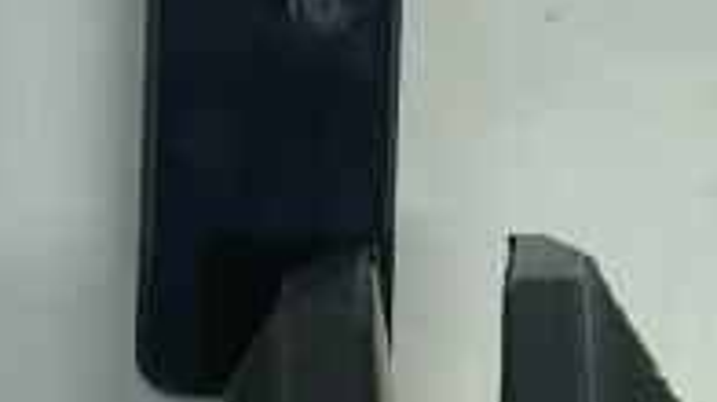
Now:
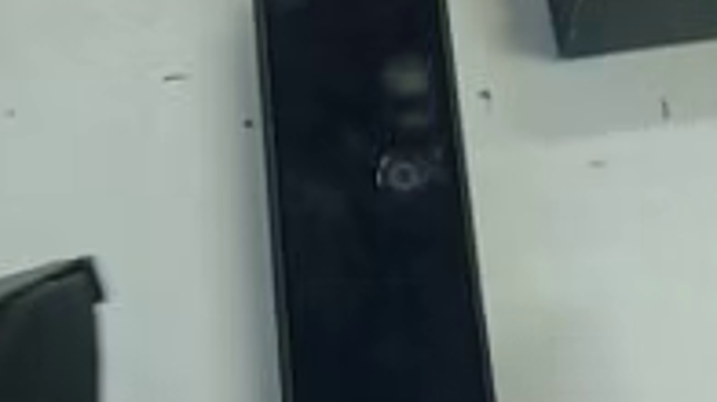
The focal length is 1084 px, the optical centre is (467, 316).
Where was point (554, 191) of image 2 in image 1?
[498, 43]
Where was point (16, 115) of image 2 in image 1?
out of view
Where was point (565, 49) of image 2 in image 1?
out of view
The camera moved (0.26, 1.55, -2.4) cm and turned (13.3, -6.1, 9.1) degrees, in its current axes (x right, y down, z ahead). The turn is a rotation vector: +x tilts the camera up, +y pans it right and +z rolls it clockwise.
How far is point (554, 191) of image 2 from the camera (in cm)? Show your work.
In image 1: (498, 43)
Lens distortion: small
Corrected for the turn = (498, 43) rotated by (-13.3, 6.1, -9.1) degrees = (589, 288)
Disparity in y = 288 - 191 = 97 px
Pixels from centre = 288 - 316 = -28 px
Depth = (focal length * move down - pixels from centre * move ahead) / disparity = (1084 * 1.55 - (-28) * (-2.4)) / 97 = (1680.2 - 67.2) / 97 = 1613 / 97 = 16.6 cm
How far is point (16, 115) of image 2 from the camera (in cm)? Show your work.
In image 1: out of view, so can't triangulate
Estimated depth ≈ 16.6 cm
